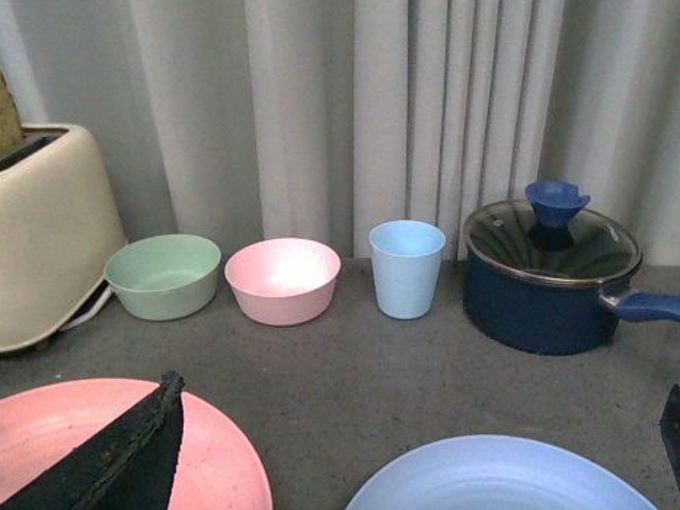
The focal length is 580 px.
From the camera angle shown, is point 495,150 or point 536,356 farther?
point 495,150

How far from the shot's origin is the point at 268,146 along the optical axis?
0.622 meters

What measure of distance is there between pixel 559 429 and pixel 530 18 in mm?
376

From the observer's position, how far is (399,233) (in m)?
0.609

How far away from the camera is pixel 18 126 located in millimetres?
605

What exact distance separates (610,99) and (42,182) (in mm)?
555

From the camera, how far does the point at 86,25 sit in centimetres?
61.3

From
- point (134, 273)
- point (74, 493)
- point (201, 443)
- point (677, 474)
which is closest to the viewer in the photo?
point (74, 493)

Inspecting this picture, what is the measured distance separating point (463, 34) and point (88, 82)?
39.9 centimetres

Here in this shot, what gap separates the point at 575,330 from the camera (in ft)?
1.680

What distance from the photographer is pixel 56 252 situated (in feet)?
1.813

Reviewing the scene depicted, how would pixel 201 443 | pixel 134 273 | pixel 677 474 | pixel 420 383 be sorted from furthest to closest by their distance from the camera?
pixel 134 273 > pixel 420 383 > pixel 201 443 > pixel 677 474

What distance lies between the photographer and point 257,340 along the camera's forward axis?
0.559 m

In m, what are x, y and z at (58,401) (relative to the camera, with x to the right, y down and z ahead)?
(-0.202, 0.106, 0.424)

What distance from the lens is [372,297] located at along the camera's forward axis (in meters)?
0.616

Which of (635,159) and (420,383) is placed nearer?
(420,383)

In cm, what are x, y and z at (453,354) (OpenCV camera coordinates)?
(10.6, 9.3, 53.5)

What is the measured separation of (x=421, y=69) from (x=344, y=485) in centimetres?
39.0

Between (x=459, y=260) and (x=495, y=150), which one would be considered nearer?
(x=495, y=150)

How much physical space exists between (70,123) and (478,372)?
503 mm

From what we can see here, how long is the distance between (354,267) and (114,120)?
0.317 m

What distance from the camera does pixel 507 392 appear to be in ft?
1.602

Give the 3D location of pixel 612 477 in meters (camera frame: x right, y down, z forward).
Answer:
(0.184, 0.150, 0.376)
